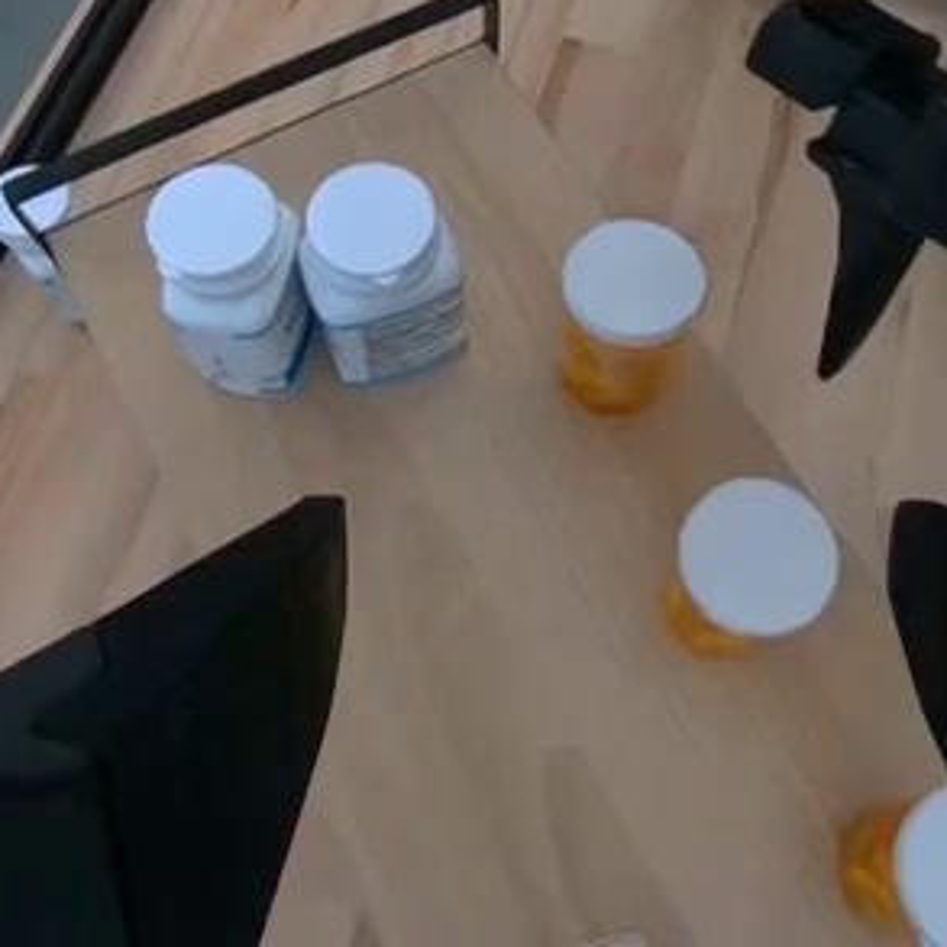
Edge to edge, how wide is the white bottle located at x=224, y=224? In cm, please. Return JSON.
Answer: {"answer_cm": 4.1}
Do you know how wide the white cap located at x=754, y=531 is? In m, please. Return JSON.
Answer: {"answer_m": 0.045}
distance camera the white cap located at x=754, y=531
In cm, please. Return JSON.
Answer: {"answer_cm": 29.9}
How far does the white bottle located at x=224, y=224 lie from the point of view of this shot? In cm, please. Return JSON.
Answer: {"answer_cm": 31.2}
